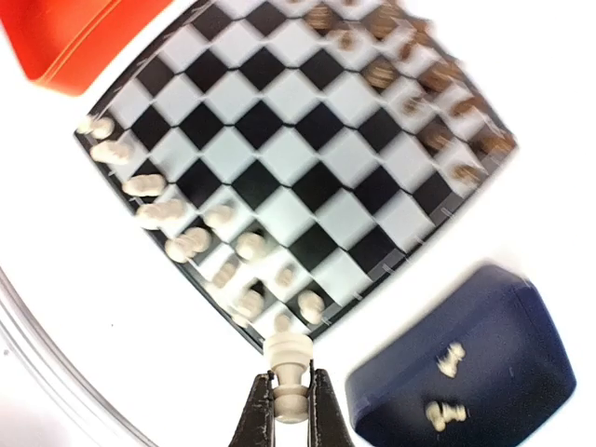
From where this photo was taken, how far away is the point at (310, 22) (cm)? It's about 21.5 cm away.
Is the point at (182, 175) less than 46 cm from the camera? yes
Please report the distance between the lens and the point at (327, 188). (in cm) It's roughly 23.2 cm from the lens.
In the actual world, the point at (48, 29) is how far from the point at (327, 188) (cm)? Best guess: 35.2 cm.
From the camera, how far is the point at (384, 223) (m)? 0.233 m or so.
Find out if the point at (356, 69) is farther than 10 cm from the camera yes
